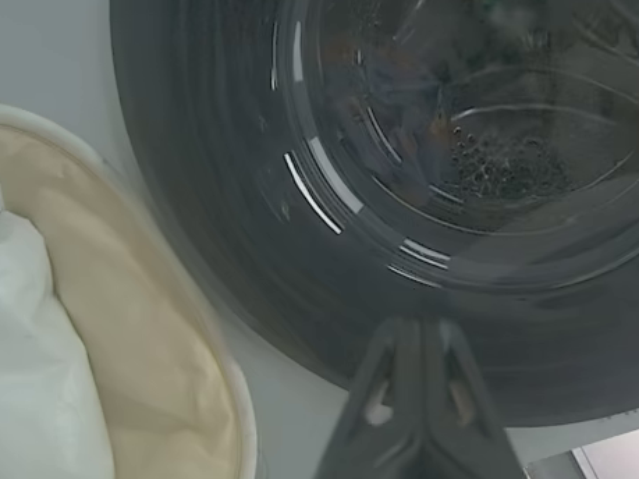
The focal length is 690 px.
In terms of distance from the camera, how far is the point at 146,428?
56.5 centimetres

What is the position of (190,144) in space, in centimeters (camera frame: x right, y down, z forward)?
(-8.2, -6.2, 46.4)

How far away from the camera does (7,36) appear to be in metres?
0.521

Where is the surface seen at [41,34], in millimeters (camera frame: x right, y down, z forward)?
(-191, -143, 511)

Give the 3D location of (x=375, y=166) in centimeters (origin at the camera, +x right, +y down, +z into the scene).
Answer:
(4.1, -5.4, 50.5)

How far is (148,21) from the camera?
43.9 centimetres

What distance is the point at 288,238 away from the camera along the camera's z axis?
485 mm

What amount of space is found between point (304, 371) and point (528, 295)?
0.197 metres

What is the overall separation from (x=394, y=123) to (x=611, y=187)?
0.160m

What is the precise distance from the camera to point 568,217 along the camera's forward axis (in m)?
0.467

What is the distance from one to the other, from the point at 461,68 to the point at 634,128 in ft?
0.405

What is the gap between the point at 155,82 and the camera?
0.453 metres

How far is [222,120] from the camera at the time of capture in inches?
18.14

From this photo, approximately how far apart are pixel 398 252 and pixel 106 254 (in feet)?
0.712

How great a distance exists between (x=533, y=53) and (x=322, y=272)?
20.9cm

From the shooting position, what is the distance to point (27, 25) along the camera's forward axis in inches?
20.17

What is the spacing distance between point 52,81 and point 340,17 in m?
0.215

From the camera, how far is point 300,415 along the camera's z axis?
23.21 inches
